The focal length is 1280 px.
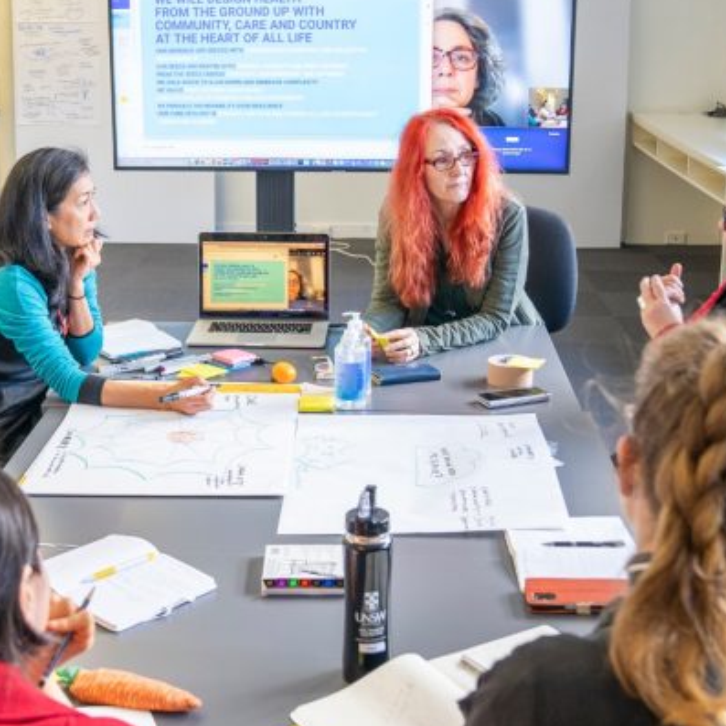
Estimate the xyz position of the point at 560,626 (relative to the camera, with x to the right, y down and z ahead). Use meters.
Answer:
(0.27, 0.36, 1.75)

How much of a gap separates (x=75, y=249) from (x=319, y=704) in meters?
1.62

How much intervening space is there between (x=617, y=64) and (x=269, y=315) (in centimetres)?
439

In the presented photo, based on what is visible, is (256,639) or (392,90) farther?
(392,90)

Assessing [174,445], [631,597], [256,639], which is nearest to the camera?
[631,597]

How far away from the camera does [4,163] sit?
23.9ft

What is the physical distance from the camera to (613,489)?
2.20m

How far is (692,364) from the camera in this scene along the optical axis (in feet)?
3.63

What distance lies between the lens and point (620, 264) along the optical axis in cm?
690

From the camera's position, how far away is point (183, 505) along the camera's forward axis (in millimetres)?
2136

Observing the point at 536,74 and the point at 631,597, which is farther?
the point at 536,74

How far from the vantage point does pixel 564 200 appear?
23.5 ft

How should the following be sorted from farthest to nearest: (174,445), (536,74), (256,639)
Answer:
(536,74) → (174,445) → (256,639)

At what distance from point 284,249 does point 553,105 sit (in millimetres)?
1658

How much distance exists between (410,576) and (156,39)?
2.18 m

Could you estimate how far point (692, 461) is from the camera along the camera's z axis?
107 centimetres

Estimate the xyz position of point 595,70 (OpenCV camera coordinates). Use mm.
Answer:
(1234, -1560, 6985)

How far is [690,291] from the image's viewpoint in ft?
21.1

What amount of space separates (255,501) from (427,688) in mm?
694

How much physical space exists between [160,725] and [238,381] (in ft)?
4.38

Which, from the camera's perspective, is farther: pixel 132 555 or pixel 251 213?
pixel 251 213

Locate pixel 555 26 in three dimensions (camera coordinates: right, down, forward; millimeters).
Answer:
(699, -1229, 4781)

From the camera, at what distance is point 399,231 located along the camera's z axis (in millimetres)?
3193
